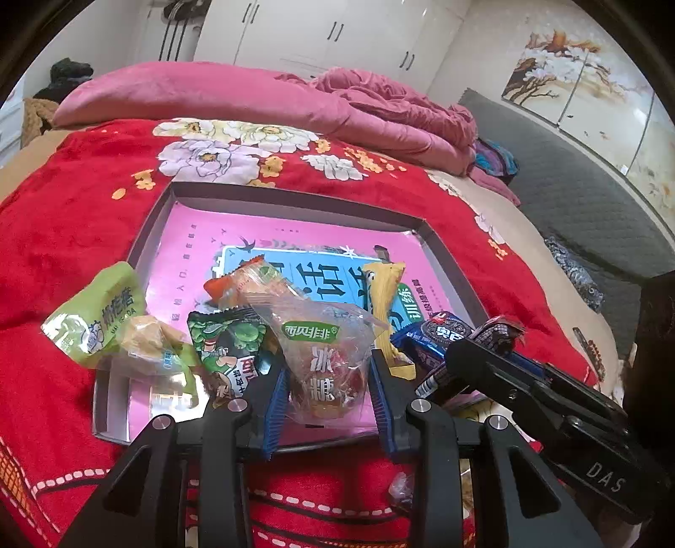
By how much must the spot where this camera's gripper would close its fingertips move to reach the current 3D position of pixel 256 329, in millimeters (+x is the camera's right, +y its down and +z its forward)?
(-41, -13, 5)

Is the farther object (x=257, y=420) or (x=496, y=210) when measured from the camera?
(x=496, y=210)

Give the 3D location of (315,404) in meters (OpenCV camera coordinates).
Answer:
(-0.007, 0.045, 0.095)

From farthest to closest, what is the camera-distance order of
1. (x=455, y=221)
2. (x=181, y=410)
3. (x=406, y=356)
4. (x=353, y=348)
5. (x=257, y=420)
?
(x=455, y=221)
(x=406, y=356)
(x=181, y=410)
(x=353, y=348)
(x=257, y=420)

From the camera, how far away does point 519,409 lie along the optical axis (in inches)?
3.09

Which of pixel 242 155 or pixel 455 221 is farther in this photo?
pixel 455 221

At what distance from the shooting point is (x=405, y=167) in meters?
0.50

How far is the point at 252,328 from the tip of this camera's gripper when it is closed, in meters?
0.04

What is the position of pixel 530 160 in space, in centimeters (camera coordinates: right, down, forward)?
(122.1, -79.8, 111.7)

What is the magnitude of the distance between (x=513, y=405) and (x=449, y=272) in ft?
0.70

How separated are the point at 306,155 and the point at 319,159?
4.3cm

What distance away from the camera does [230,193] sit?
233 mm

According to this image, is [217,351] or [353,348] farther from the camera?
[217,351]

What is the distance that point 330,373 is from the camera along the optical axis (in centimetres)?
9.2

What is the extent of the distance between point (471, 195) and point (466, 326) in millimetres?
780

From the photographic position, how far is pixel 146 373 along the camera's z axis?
0.365 feet

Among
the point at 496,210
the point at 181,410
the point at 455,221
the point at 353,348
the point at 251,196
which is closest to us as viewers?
the point at 353,348

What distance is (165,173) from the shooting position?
0.787 feet

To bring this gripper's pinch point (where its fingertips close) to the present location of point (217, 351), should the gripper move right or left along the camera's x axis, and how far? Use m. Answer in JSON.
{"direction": "left", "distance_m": 0.059}

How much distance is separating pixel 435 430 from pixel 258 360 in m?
0.09

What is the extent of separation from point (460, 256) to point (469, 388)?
26.6 centimetres

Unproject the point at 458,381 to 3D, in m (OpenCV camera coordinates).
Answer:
(0.061, 0.044, 0.109)

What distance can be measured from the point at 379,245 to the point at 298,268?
10.9 centimetres

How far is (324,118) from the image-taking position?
0.52m

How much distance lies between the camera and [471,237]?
15.45 inches

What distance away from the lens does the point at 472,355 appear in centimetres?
10.3

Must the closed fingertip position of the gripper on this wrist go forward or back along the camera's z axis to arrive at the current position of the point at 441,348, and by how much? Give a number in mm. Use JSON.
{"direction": "forward", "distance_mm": 26}
